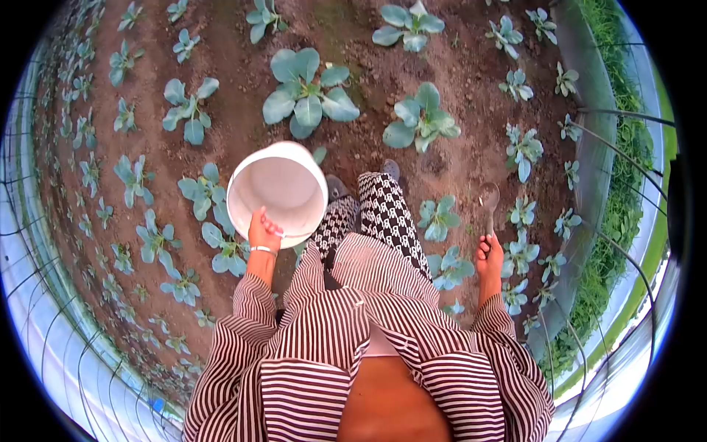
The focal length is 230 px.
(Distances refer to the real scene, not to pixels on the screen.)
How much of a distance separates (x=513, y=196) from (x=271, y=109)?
1.444 m

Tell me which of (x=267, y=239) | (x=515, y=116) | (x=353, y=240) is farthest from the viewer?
(x=515, y=116)

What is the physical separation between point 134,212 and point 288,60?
1.592m

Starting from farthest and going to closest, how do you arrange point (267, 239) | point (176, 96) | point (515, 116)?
point (515, 116)
point (176, 96)
point (267, 239)

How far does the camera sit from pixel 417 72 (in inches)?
38.57

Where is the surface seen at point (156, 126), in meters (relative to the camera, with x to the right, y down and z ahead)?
(-1.180, -0.537, 1.006)

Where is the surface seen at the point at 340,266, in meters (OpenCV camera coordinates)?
(0.000, 0.115, 0.449)

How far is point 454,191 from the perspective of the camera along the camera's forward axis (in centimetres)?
116.0

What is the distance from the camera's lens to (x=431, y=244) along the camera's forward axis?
128.7 cm

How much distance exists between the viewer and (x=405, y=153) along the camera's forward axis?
1.116 m

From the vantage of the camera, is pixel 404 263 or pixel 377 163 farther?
pixel 377 163

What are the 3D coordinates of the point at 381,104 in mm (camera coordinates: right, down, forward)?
(209, -544, 1058)

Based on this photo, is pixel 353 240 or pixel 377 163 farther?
pixel 377 163

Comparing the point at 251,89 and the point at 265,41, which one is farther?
the point at 251,89

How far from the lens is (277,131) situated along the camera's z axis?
3.618 feet

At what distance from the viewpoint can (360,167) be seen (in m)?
1.195

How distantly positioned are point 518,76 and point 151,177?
2.299 metres

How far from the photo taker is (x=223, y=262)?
1223mm

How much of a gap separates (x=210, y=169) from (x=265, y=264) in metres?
0.801

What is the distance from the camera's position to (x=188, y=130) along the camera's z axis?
95.8cm

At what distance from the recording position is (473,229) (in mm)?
1308

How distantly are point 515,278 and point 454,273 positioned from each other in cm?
75.3

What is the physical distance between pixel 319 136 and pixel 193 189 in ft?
2.437
